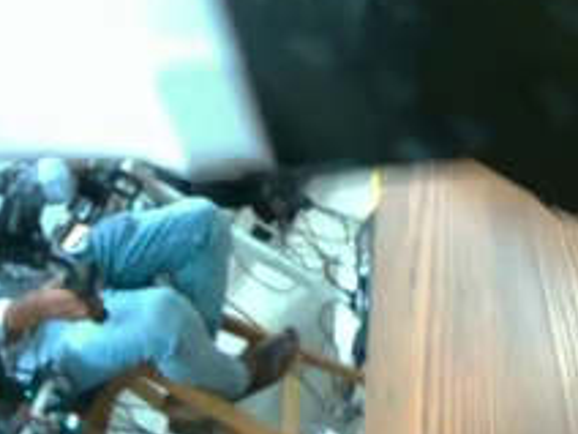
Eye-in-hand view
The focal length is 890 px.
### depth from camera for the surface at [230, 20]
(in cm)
13.0cm.

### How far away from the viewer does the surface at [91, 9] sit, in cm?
Somewhere near 13.9cm.

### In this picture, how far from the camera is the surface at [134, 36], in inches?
Close to 5.5in.

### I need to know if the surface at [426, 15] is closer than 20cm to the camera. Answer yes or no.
yes

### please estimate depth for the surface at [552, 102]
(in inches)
Depth: 5.0in.

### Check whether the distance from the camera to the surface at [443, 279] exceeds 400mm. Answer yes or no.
yes

